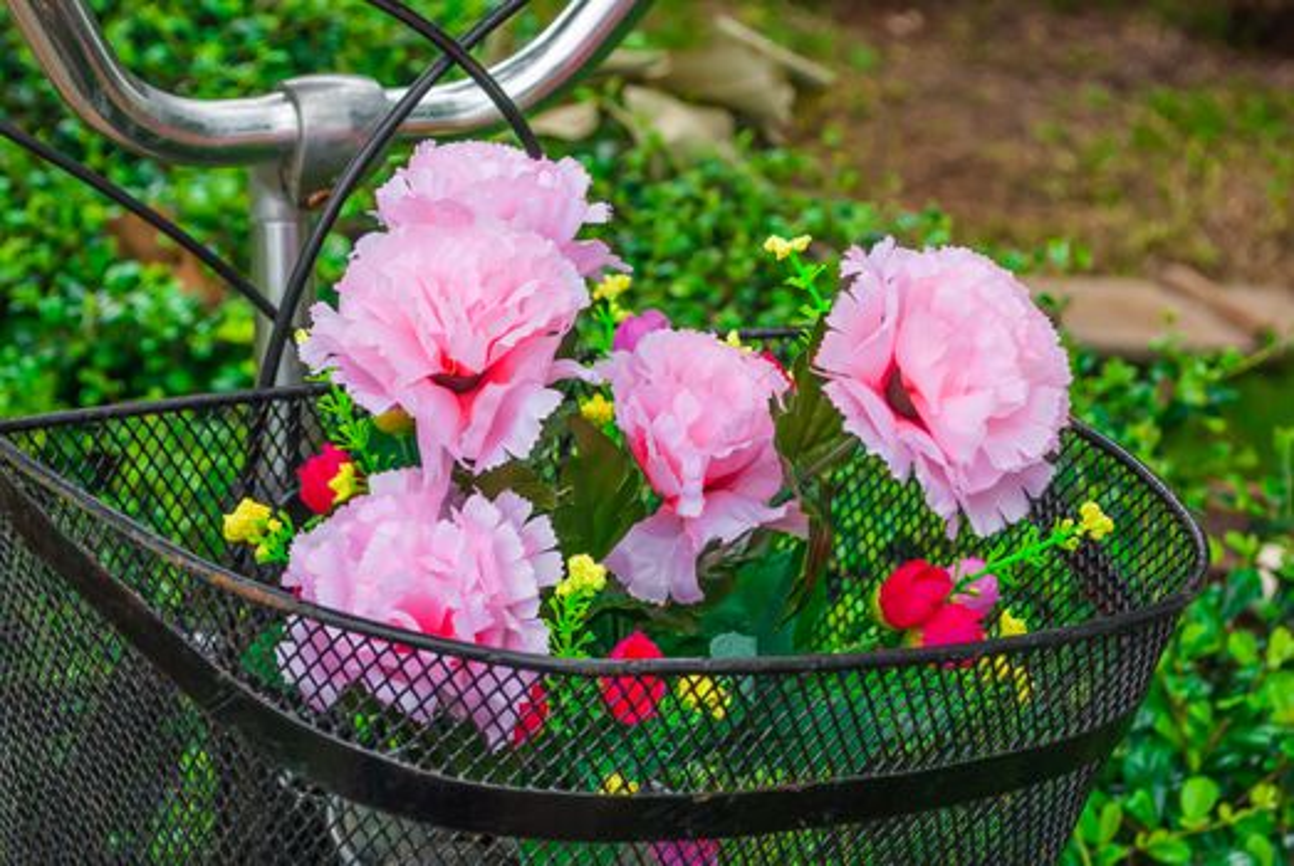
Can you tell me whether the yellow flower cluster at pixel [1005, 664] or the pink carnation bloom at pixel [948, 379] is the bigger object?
pink carnation bloom
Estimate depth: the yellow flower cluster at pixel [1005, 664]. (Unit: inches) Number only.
36.2
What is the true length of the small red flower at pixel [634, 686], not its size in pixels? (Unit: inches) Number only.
1.1
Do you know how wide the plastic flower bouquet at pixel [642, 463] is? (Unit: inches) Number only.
11.5
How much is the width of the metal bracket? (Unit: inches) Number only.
1.6
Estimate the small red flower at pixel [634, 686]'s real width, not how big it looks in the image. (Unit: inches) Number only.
0.8
